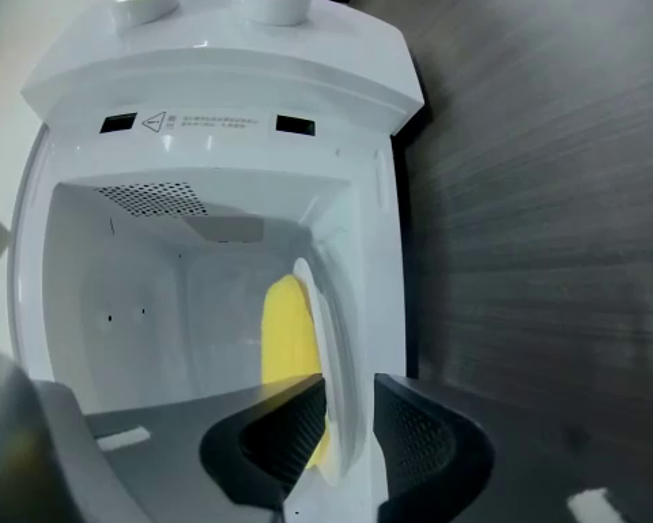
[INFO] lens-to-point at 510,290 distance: 7.0 centimeters
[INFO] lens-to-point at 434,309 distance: 11.2 centimeters
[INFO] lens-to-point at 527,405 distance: 5.3 centimeters
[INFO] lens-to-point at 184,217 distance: 15.3 centimeters
